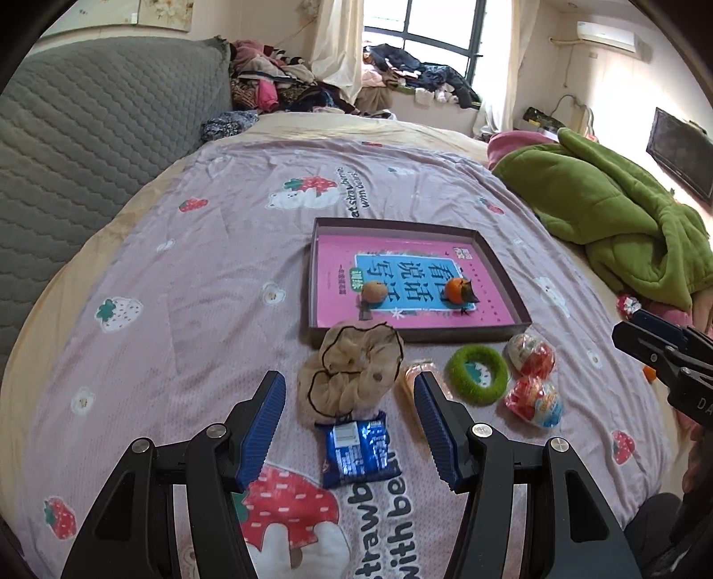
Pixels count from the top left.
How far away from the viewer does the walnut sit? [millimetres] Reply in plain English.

I'd say 342 millimetres.

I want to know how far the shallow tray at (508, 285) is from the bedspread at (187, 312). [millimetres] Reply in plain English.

Somewhere around 461 millimetres.

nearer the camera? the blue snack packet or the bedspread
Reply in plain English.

The blue snack packet is closer.

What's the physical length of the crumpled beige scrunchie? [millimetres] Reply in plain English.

It's 114 millimetres long.

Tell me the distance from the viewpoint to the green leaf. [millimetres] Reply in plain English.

The green leaf sits about 352 millimetres away.

